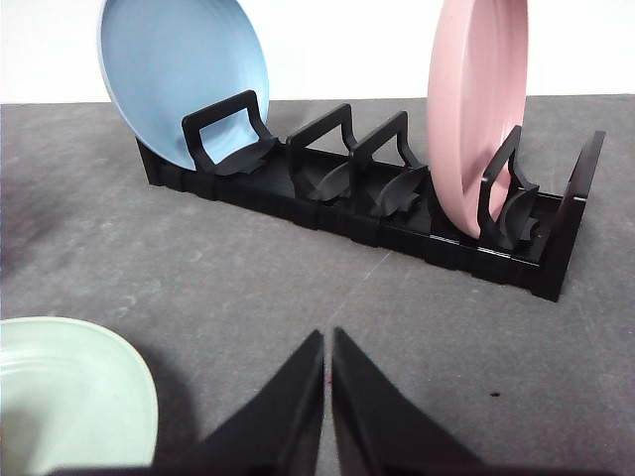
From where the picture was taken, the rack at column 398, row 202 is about 15.4in away.
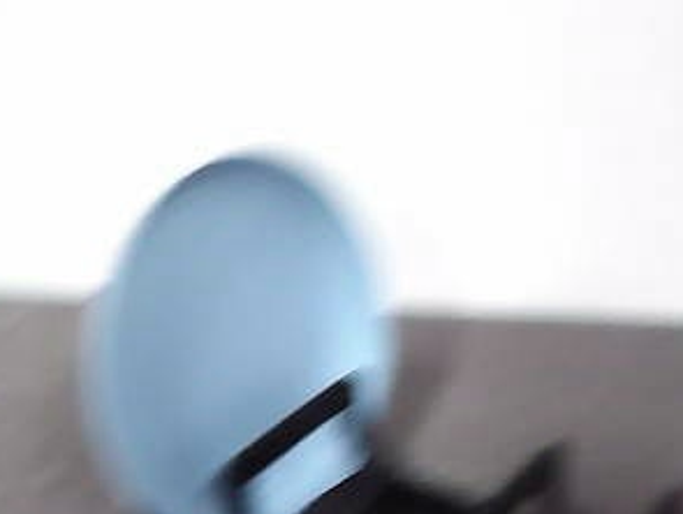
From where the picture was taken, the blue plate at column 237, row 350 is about 20.9in away.
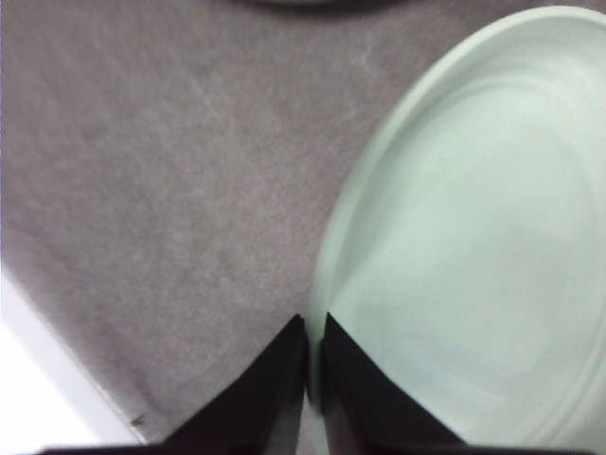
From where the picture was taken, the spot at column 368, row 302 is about 5.7in away.
